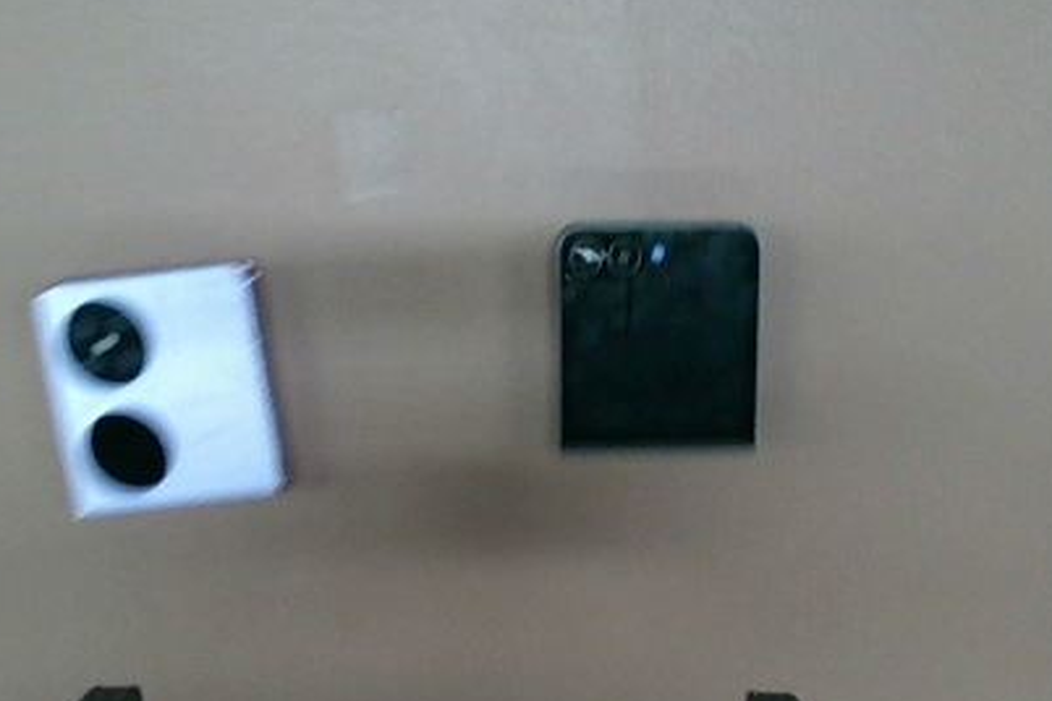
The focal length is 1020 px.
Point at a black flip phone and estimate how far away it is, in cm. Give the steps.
Pixel: (655, 294)
Edge pixels: (657, 226), (660, 446)
Size in pixels = √((660 - 657)² + (446 - 226)²) = 220 px
Physical size ≈ 8.0 cm
Distance from the camera = focal length · physical size / size in pixels = 1020 · 8.0 / 220 = 37.1 cm
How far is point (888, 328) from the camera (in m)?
0.379
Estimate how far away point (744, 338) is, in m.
0.362
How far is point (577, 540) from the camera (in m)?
0.393
